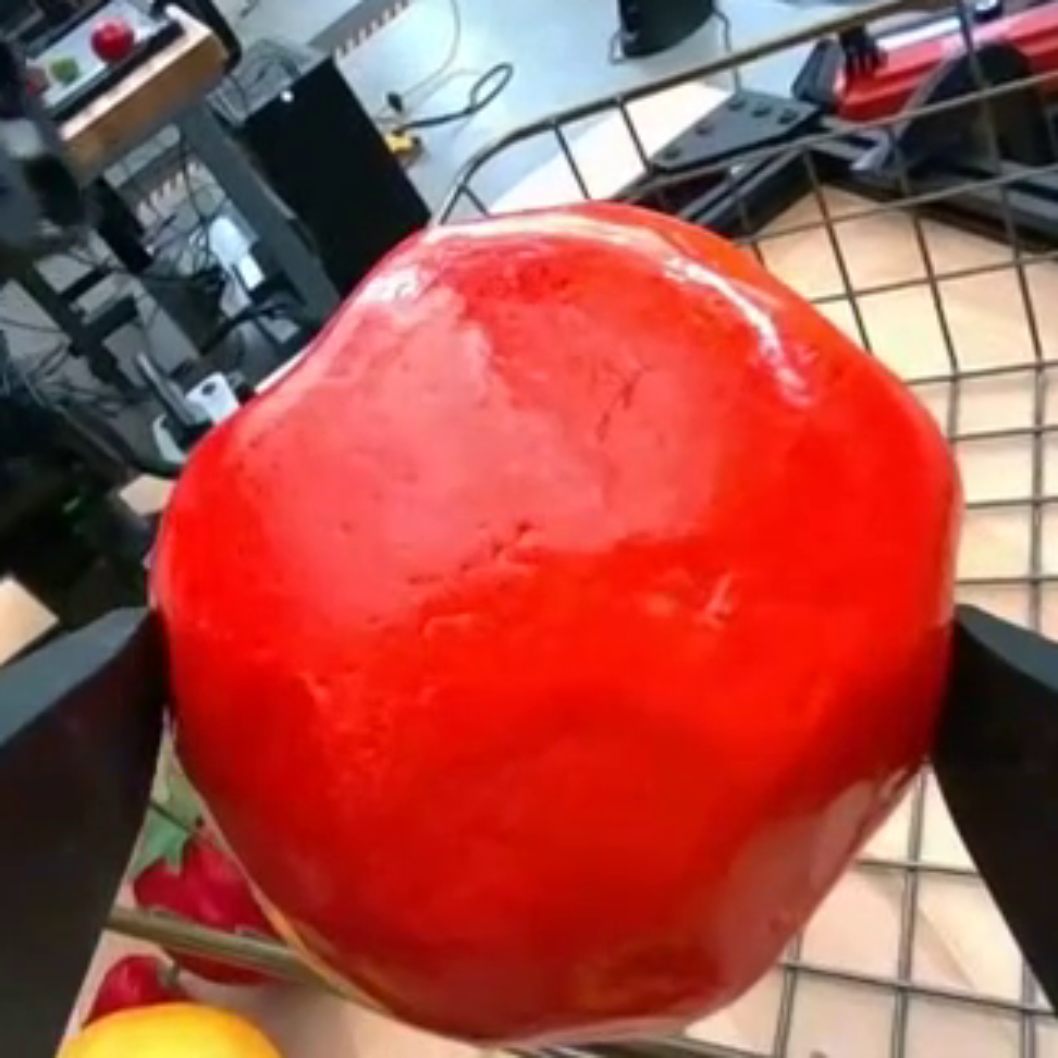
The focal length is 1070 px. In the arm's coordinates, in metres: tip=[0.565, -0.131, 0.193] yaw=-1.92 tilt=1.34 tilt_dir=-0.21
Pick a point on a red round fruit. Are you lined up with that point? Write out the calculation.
Red round fruit: at (563, 605)
Where the gripper would land if lowered straight down: (545, 655)
Offset right in the picture: about 0.010 m
Offset up in the picture: about -0.015 m (measured in the arm's xy plane; from this camera angle, the point appears above the landing spot)
Picture right, in the arm's axes = (cos(yaw), sin(yaw)) = (cos(-1.92), sin(-1.92)) = (-0.342, -0.940)
Picture up, in the arm's axes = (-sin(yaw), cos(yaw)) = (0.940, -0.342)
Move = offset right * picture right + offset up * picture up = 0.010 * (-0.342, -0.940) + (-0.015) * (0.940, -0.342) = (-0.018, -0.004) m
Target = tip + move = (0.565, -0.131) + (-0.018, -0.004) = (0.547, -0.135) m
Length of the move = sqrt((-0.018)^2 + (-0.004)^2) = 0.018 m
Lined up (within 0.02 m)? 0.018 < 0.02, so yes
